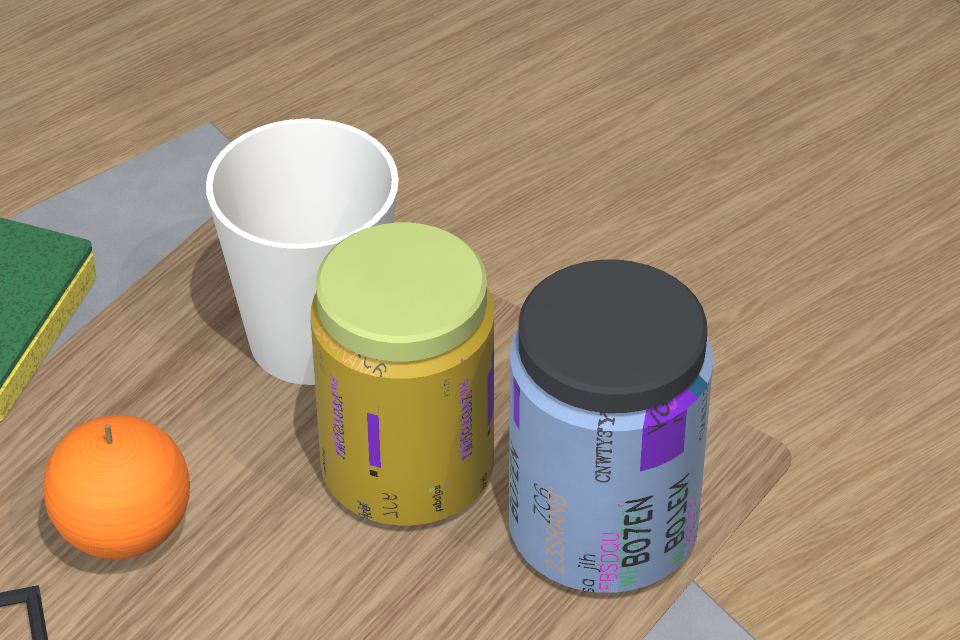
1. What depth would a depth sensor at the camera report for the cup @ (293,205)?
Approximately 121.0cm.
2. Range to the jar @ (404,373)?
Approximately 107.1cm.
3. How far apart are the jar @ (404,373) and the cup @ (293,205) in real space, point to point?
Approximately 16.8cm.
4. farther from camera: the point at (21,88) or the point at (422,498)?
The point at (21,88).
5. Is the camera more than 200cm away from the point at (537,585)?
Nope.
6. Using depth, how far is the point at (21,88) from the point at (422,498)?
Approximately 127.7cm.
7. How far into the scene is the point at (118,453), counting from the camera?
Approximately 109.9cm.
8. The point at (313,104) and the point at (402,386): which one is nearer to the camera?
The point at (402,386).
